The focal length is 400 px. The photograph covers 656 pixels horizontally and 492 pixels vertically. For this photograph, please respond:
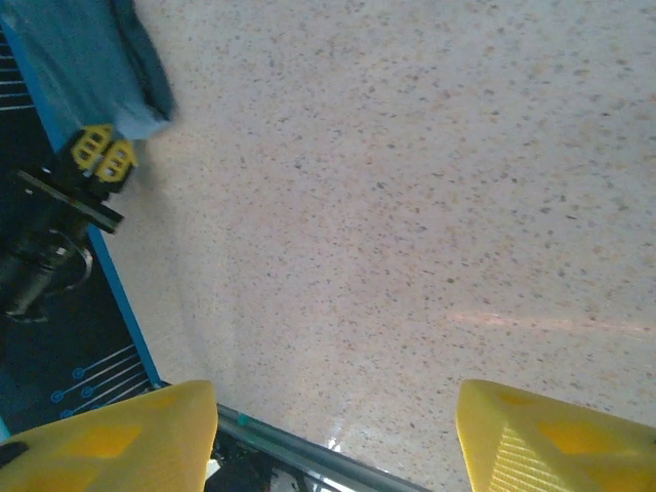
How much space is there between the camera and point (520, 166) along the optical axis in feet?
0.657

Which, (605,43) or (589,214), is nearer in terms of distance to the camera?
(605,43)

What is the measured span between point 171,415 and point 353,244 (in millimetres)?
226

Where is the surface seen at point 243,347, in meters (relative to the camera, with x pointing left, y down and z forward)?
(0.096, 0.109, 0.449)

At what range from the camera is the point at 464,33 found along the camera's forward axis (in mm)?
195

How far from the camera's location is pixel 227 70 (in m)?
0.311

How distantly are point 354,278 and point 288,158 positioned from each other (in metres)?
0.103

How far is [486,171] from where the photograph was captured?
212mm

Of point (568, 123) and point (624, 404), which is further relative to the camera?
point (624, 404)

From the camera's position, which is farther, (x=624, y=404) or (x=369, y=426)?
(x=369, y=426)

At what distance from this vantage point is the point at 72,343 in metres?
0.663

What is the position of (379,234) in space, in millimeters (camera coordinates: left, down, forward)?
(-34, -11, 271)

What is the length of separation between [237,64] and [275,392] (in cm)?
32.5

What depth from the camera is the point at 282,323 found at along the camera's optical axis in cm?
38.2

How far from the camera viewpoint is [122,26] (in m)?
0.347

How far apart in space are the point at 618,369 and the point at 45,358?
750mm

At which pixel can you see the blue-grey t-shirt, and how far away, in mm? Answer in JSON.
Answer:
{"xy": [83, 62], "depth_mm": 391}

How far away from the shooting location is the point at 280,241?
0.342m
